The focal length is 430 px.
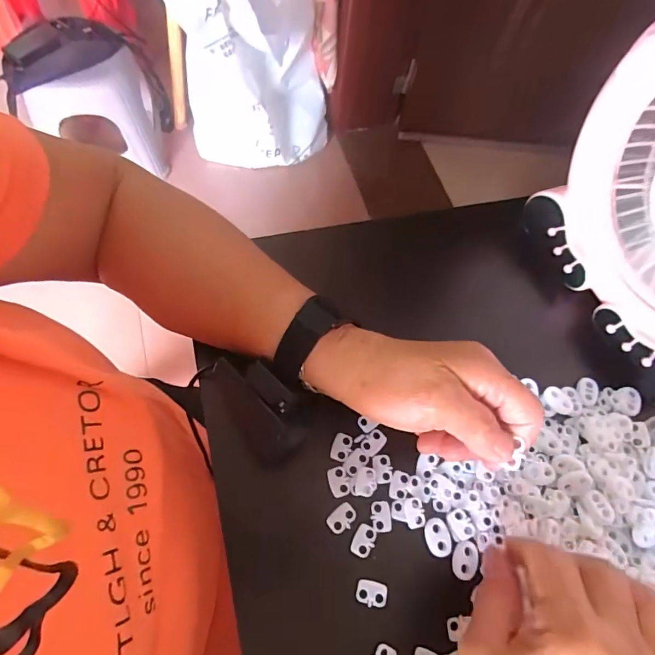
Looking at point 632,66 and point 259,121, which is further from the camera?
point 259,121

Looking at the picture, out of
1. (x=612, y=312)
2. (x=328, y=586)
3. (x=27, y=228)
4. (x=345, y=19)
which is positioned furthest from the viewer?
(x=345, y=19)

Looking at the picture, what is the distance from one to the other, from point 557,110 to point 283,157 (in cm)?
89.4

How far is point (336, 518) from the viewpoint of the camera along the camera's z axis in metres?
0.278

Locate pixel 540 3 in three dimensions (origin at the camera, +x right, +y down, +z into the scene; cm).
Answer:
(57.4, -87.5, 115.6)

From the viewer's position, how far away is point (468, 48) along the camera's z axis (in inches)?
51.08

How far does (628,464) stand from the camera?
30.0 cm

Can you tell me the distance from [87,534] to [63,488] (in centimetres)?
2.4

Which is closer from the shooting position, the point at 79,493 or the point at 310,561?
the point at 79,493

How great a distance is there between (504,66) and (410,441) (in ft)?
4.721

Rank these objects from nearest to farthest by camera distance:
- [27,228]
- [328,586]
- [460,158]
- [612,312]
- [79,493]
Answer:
[79,493] < [27,228] < [328,586] < [612,312] < [460,158]

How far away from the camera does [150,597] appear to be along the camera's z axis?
223 millimetres

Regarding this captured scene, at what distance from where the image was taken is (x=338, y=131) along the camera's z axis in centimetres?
151.3

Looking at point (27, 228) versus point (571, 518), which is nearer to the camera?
point (27, 228)

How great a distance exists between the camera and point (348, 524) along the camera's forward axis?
0.277 meters

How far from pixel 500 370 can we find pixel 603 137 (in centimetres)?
22.1

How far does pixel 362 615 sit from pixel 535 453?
16.0cm

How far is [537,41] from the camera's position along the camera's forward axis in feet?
4.100

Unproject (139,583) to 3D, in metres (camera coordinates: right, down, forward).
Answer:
(-0.095, 0.130, 0.218)

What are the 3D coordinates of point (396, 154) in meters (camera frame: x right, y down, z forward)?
(0.254, -0.632, 1.569)

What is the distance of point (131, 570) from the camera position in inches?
8.41

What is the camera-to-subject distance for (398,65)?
131.7 cm
